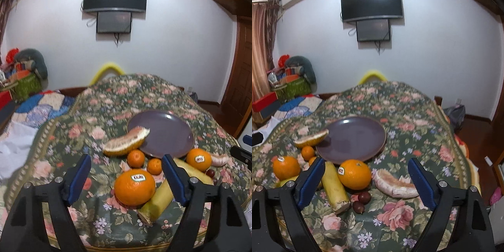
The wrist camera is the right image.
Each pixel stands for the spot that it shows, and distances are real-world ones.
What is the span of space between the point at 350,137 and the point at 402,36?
140.4cm

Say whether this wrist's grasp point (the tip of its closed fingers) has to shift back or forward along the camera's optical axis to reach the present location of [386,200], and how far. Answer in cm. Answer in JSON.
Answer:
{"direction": "forward", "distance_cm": 5.7}

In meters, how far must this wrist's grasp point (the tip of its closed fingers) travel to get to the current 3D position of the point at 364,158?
0.14

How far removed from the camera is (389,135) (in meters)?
0.34

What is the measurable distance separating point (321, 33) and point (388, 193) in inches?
72.84

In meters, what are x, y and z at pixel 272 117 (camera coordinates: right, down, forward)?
(-0.764, -0.071, 0.622)

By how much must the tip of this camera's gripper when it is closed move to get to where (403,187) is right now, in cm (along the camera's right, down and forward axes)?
(5.9, 6.9, 6.2)

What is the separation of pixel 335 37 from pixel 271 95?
106.4 cm

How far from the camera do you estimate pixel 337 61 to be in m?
1.38

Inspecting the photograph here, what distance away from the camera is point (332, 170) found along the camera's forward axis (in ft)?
0.69

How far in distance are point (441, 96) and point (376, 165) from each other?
1606mm

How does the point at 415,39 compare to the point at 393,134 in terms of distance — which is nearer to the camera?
the point at 393,134

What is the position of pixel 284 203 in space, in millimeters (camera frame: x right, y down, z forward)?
(-52, 45, 42)

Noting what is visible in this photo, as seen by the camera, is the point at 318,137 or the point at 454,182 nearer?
the point at 454,182

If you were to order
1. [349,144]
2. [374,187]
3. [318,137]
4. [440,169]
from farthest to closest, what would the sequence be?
[349,144] > [318,137] > [440,169] > [374,187]

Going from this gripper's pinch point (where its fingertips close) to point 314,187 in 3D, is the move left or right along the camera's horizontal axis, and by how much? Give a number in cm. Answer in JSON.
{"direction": "left", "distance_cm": 3.6}

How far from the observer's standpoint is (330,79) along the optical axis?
1545 millimetres

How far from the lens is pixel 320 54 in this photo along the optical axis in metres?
1.33

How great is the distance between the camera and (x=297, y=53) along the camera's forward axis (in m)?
1.30

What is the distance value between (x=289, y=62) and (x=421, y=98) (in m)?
1.81

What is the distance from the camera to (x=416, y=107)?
21.03 inches

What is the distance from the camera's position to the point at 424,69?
1.32 m

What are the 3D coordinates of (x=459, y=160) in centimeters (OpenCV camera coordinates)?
(23.7, 9.4, 27.5)

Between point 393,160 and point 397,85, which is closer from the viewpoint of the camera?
point 393,160

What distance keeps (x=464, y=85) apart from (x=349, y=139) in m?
1.77

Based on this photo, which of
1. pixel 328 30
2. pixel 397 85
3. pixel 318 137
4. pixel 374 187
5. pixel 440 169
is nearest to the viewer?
pixel 374 187

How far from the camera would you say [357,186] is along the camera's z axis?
0.605ft
